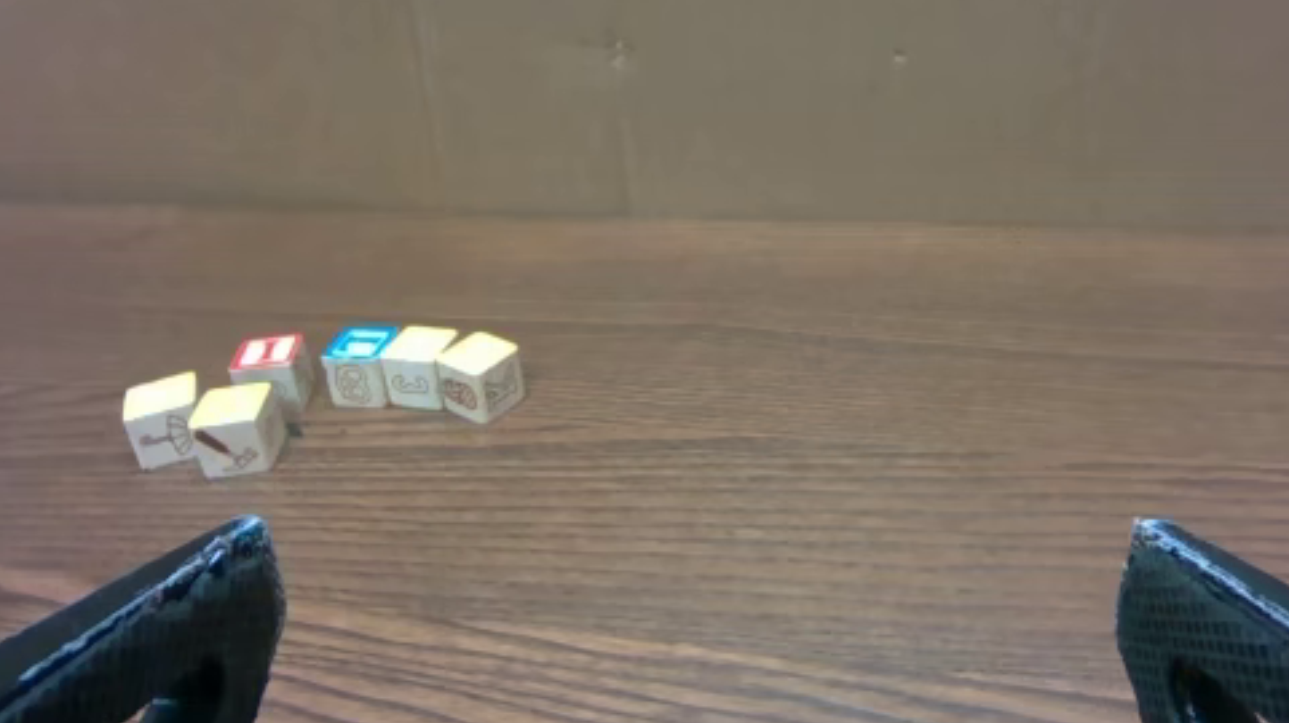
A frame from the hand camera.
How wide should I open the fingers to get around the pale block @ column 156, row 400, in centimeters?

3.0 cm

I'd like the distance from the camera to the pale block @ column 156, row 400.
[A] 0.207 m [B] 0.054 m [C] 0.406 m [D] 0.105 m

C

